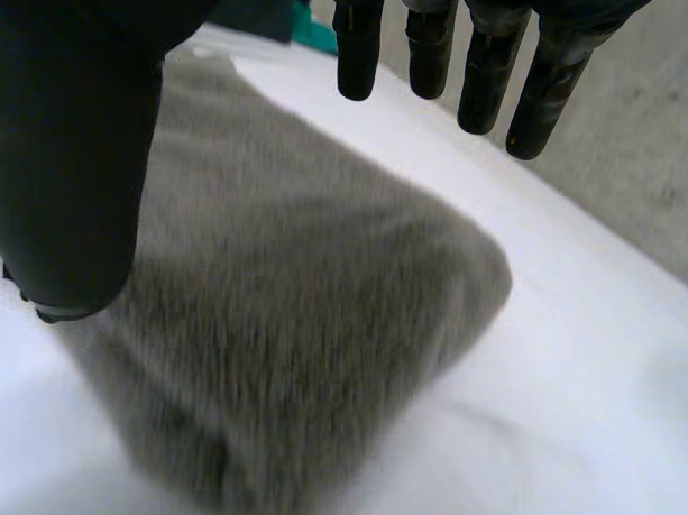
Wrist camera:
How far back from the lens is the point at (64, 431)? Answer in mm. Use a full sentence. From the viewpoint of this photo, the point at (64, 431) is 119mm away.
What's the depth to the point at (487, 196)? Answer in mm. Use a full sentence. The distance between the lens and the point at (487, 196) is 448mm.
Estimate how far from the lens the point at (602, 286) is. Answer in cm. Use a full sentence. The range from the camera to the point at (602, 286) is 39.7cm.
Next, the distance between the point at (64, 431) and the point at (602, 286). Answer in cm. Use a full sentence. Measured point to point, the point at (64, 431) and the point at (602, 286) are 41.6cm apart.
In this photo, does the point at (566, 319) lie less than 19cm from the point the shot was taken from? No.
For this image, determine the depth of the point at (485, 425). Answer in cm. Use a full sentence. The distance from the camera to the point at (485, 425) is 19.3cm.
